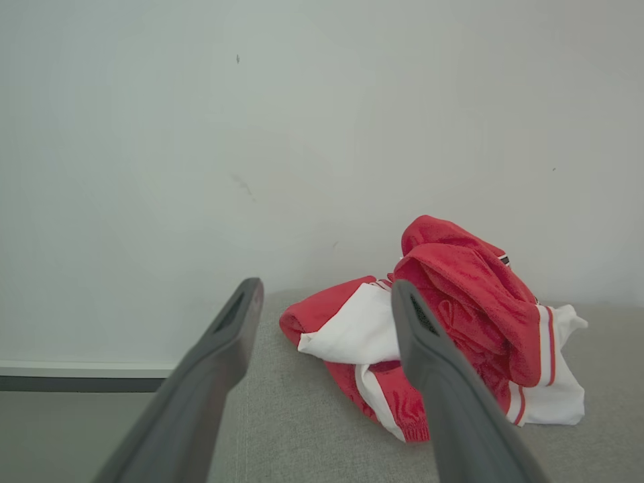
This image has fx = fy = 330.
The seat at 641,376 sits 33 centimeters from the camera.
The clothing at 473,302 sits 24 centimeters from the camera.
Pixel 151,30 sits 41 centimeters from the camera.
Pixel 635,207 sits 65 centimeters from the camera.
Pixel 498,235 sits 62 centimeters from the camera.
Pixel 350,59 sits 46 centimeters from the camera.
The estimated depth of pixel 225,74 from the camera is 44 centimeters.
